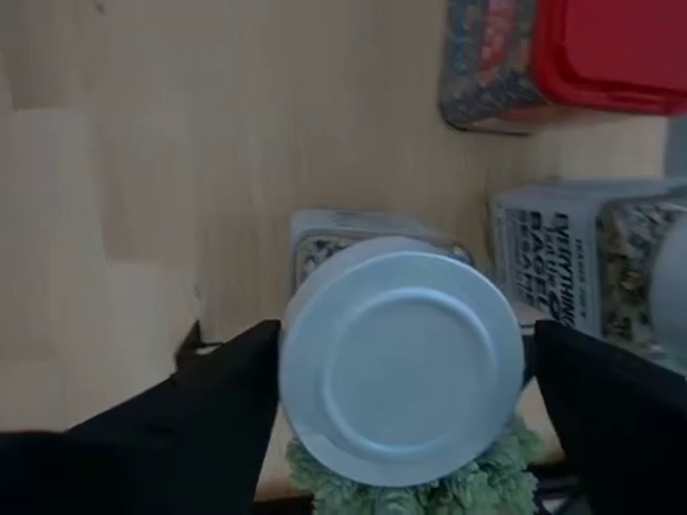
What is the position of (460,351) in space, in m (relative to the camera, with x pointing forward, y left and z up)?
(0.087, -0.022, -0.018)

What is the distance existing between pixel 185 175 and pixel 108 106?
62mm

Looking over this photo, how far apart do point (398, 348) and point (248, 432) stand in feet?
0.10

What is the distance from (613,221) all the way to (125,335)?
0.31 m

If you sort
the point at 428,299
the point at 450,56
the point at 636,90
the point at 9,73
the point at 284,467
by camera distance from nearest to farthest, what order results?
the point at 428,299 → the point at 636,90 → the point at 450,56 → the point at 9,73 → the point at 284,467

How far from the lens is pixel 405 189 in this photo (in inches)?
7.23

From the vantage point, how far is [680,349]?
94mm

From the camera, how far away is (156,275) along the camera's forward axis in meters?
0.32

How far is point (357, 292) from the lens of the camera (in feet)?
0.27

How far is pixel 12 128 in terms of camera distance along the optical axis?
0.30 m

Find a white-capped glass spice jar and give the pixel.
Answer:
(402,356)

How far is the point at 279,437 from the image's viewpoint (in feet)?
1.16

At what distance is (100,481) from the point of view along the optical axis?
4.5 cm

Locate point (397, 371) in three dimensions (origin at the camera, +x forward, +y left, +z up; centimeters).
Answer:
(8.6, -1.0, -2.1)

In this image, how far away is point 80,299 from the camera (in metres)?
0.32

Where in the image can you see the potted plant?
(455, 495)

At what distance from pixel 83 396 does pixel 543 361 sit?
334 mm

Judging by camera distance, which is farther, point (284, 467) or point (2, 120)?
point (284, 467)

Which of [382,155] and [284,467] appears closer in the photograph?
[382,155]
